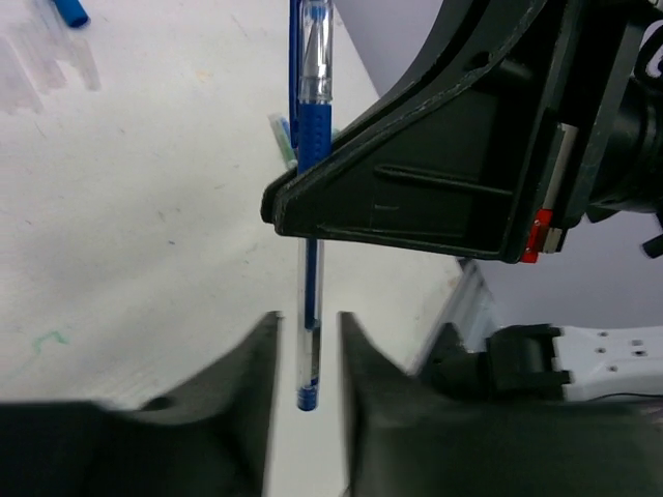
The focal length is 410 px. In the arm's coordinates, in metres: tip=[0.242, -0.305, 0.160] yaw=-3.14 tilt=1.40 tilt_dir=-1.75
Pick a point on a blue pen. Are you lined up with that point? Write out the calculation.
Blue pen: pixel (309, 271)
Where the gripper would land if lowered vertically: (315, 318)
Error right in the image ≈ -0.013 m
Error up in the image ≈ 0.011 m
Image right, in the arm's axes = (cos(yaw), sin(yaw)) = (cos(-3.14), sin(-3.14)) = (-1.000, -0.002)
Image up, in the arm's axes = (-sin(yaw), cos(yaw)) = (0.002, -1.000)
Move = error right × image right + error up × image up = -0.013 × (-1.000, -0.002) + 0.011 × (0.002, -1.000) = (0.013, -0.011) m
New position = tip + move = (0.242, -0.305) + (0.013, -0.011) = (0.255, -0.316) m
Distance to move = √(0.013² + (-0.011)²) = 0.017 m
Lined up (within 0.02 m)? 0.017 < 0.02, so yes
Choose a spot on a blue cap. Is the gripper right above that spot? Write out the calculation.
Blue cap: pixel (69, 18)
Where the gripper would land if lowered vertically: (315, 318)
Error right in the image ≈ -0.100 m
Error up in the image ≈ 0.217 m
Image right, in the arm's axes = (cos(yaw), sin(yaw)) = (cos(-3.14), sin(-3.14)) = (-1.000, -0.002)
Image up, in the arm's axes = (-sin(yaw), cos(yaw)) = (0.002, -1.000)
Move = error right × image right + error up × image up = -0.100 × (-1.000, -0.002) + 0.217 × (0.002, -1.000) = (0.100, -0.217) m
New position = tip + move = (0.242, -0.305) + (0.100, -0.217) = (0.342, -0.522) m
Distance to move = √(0.100² + (-0.217)²) = 0.239 m
Lined up (within 0.02 m)? 0.239 ≥ 0.02, so no
